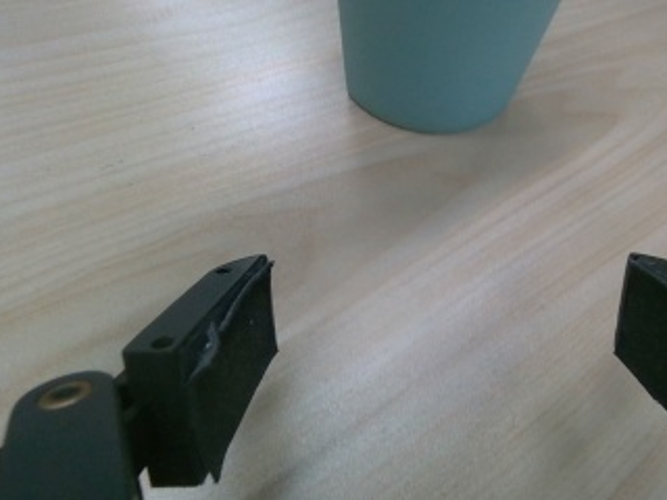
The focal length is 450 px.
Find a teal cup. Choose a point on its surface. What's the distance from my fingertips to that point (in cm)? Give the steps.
Where the fingertips would meet: pixel (439, 280), depth ≈ 11.4 cm
Teal cup: pixel (440, 63), depth ≈ 14.4 cm
Ahead = object depth − fingertip depth = 14.4 − 11.4 = 3.0 cm
Right of the fingertips ≈ 0.3 cm
Down from the fingertips ≈ -6.7 cm
Straight-line distance = √(ahead² + right² + down²) = √(3.0² + 0.3² + (-6.7)²) = 7.3 cm
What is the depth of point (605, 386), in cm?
12.2
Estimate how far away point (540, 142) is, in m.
0.176
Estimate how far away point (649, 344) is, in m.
0.086
